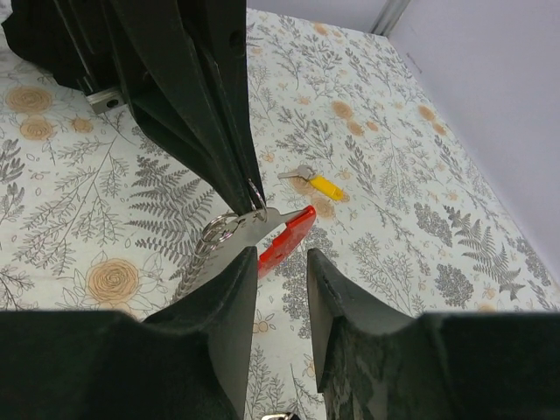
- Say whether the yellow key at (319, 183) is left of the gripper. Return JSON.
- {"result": false}
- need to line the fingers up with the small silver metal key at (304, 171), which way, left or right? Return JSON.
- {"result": "right"}
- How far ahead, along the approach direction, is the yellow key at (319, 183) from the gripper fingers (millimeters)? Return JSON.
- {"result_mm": 221}
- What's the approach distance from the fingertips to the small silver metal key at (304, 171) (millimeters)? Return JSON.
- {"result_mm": 234}
